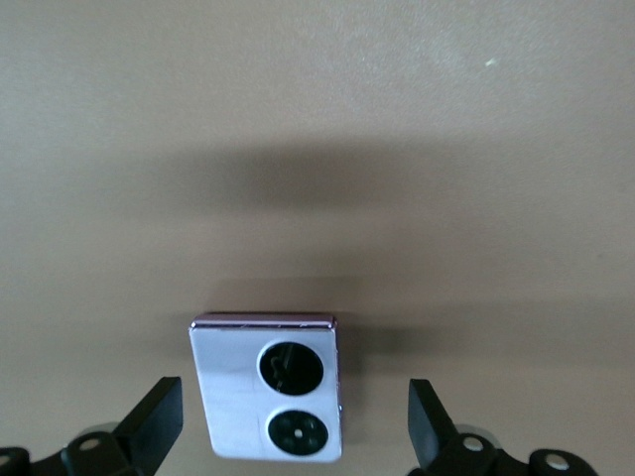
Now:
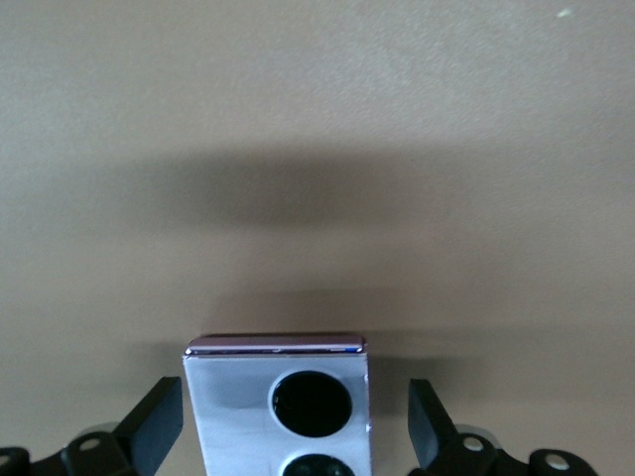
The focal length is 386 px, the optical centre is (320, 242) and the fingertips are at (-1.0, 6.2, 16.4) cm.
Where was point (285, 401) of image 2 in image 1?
[270, 366]
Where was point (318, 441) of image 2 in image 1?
[297, 399]
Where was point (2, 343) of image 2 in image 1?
[43, 313]
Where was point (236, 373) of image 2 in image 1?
[231, 342]
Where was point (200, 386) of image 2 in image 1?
[202, 352]
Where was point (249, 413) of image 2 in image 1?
[241, 375]
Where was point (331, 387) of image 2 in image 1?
[307, 355]
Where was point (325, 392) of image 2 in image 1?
[302, 359]
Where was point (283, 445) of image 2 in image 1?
[268, 402]
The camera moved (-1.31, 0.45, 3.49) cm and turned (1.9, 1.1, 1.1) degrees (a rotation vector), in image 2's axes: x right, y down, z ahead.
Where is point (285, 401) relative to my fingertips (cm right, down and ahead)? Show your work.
In image 1: (270, 366)
Lens distortion: small
Without the rotation = (270, 366) rotated by (-1.9, -1.1, -1.1) degrees = (264, 382)
Disparity in x = 264 − 285 = -21 px
Pixels from centre = 264 − 320 = -56 px
Depth = (focal length × move right − pixels from centre × move ahead) / disparity = (386 × (-1.31) − (-56) × 3.49) / (-21) = (-505.66 − (-195.44)) / (-21) = -310.22 / (-21) = 14.8 cm
Right of the camera = (x − centre x) × depth / focal length = (285 − 320) × 14.8 / 386 = -1.3 cm
Down from the camera = (y − centre y) × depth / focal length = (401 − 242) × 14.8 / 386 = 6.1 cm
From the fingertips = (right, down, depth) − fingertips = (-1.3, 6.1, 14.8) − (-1.0, 6.2, 16.4) = (-0.3, -0.1, -1.6) cm
Between the fingers? yes
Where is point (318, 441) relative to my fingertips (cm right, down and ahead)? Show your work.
In image 1: (297, 399)
Lens distortion: small
Without the rotation = (297, 399) rotated by (-1.9, -1.1, -1.1) degrees = (292, 415)
Disparity in x = 292 − 318 = -26 px
Pixels from centre = 292 − 320 = -28 px
Depth = (focal length × move right − pixels from centre × move ahead) / disparity = (386 × (-1.31) − (-28) × 3.49) / (-26) = (-505.66 − (-97.72)) / (-26) = -407.94 / (-26) = 15.7 cm
Right of the camera = (x − centre x) × depth / focal length = (318 − 320) × 15.7 / 386 = -0.1 cm
Down from the camera = (y − centre y) × depth / focal length = (441 − 242) × 15.7 / 386 = 8.1 cm
From the fingertips = (right, down, depth) − fingertips = (-0.1, 8.1, 15.7) − (-1.0, 6.2, 16.4) = (0.9, 1.9, -0.7) cm
Between the fingers? no
